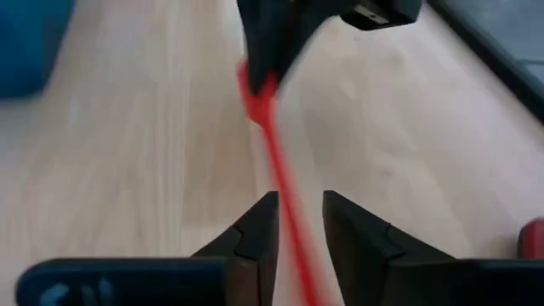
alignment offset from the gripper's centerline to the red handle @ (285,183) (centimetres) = left: 0.3, then down: 2.7
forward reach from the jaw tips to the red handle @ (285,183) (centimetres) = 7.3
